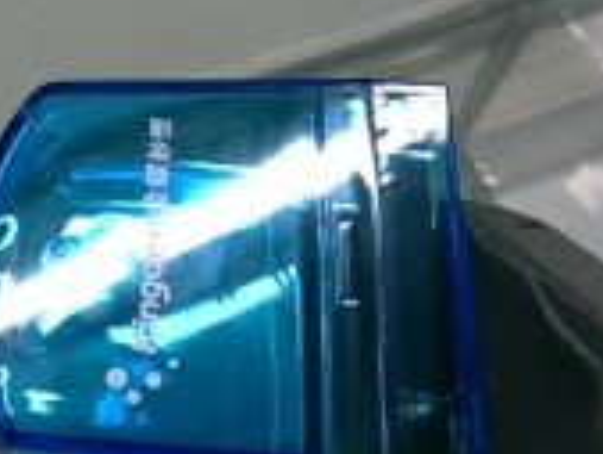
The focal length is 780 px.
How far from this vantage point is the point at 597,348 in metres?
0.081

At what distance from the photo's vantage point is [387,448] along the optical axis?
0.286 feet

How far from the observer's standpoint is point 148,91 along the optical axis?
103 mm

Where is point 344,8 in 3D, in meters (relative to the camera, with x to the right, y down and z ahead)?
(0.009, -0.052, 0.198)

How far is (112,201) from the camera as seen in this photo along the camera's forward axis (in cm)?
9.6

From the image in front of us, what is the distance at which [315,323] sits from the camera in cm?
9.2

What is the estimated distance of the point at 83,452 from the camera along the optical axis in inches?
3.27

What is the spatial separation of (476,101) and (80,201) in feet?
0.384

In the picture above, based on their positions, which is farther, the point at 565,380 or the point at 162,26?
the point at 162,26

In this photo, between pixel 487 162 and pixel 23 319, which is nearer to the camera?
pixel 23 319

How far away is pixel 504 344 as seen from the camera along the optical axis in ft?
0.308

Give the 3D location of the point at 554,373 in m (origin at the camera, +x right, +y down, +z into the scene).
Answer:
(0.026, 0.015, 0.086)

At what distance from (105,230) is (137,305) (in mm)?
11

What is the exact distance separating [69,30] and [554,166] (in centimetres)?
11.4

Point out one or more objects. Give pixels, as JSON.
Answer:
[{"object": "clear blue plastic case", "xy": [219, 284]}]

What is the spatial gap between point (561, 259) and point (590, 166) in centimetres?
9.8

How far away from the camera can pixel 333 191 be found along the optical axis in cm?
9.9

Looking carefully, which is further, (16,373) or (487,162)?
(487,162)
